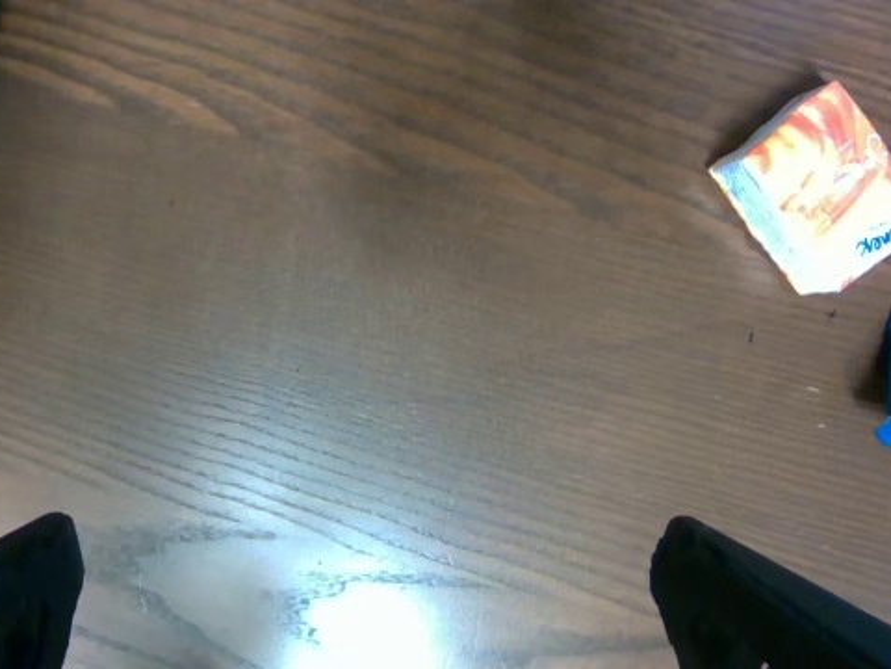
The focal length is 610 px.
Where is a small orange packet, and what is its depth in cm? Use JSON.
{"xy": [826, 196], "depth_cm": 25.0}
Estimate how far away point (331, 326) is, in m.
0.290
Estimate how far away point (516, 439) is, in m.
0.292
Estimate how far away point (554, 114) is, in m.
0.280
